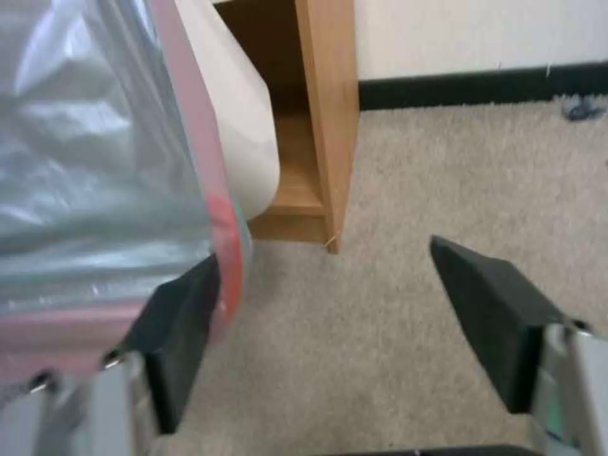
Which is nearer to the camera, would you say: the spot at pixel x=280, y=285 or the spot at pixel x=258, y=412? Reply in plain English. Should be the spot at pixel x=258, y=412.
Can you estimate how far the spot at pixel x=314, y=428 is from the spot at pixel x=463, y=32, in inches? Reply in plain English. I get 23.2 inches.
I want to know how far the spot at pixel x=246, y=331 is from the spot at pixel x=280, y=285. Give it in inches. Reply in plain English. 2.8 inches or so.
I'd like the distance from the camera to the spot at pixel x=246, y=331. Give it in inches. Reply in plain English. Somewhere near 17.2 inches.
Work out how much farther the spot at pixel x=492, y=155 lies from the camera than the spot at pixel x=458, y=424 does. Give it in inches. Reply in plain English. The spot at pixel x=492, y=155 is farther by 9.1 inches.
